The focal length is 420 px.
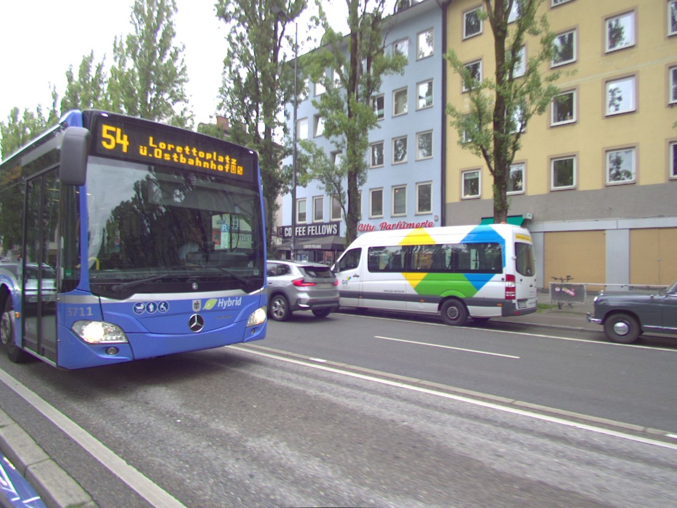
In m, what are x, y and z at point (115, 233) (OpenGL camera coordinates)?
(-4.14, 0.36, -7.77)

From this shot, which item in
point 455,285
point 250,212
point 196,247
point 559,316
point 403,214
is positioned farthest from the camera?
point 403,214

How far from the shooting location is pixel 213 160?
5.75 metres

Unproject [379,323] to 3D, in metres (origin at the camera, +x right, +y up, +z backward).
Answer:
(1.12, -1.84, -11.53)

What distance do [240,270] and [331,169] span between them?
14.6 m

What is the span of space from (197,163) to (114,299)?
2024 mm

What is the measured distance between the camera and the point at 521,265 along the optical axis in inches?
402

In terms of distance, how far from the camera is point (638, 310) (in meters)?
8.48

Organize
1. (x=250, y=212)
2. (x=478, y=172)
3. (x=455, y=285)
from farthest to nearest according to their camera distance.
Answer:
(x=478, y=172)
(x=455, y=285)
(x=250, y=212)

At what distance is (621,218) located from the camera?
18.2 metres

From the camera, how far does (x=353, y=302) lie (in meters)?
10.8

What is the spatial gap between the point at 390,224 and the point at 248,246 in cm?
2028

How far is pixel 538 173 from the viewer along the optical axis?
2044 cm

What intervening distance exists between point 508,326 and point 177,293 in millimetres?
9120

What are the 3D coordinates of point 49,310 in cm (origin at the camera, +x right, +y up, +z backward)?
(-343, -66, -497)

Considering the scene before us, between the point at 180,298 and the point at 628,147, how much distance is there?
1996cm

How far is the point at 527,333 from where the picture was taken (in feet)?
32.7

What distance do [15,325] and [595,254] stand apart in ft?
67.2

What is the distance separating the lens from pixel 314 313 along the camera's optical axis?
34.1ft

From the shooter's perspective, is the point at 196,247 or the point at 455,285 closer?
the point at 196,247

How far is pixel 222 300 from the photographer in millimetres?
5450

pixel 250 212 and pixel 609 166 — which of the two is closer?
pixel 250 212
